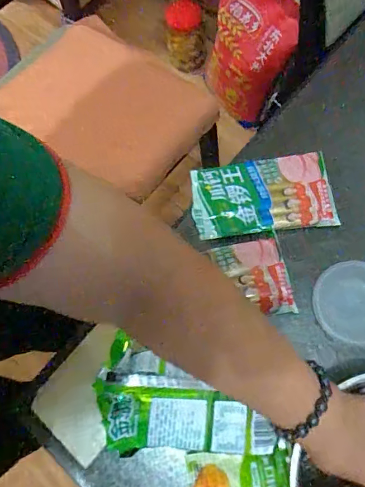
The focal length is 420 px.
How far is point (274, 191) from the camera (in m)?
0.55
